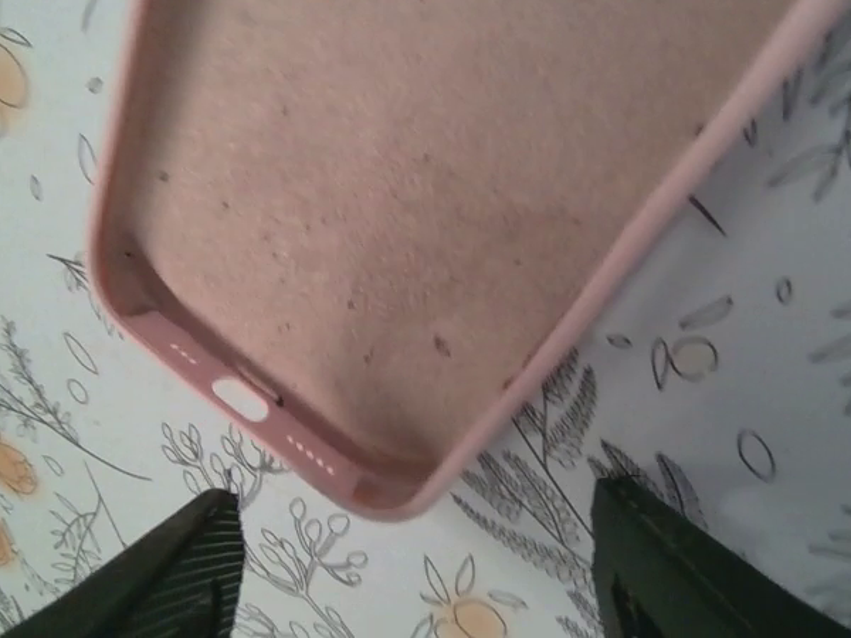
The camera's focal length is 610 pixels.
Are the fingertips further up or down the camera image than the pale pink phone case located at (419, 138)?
down
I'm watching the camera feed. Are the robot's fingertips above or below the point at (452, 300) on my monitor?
below
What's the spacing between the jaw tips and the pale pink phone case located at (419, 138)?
~58mm
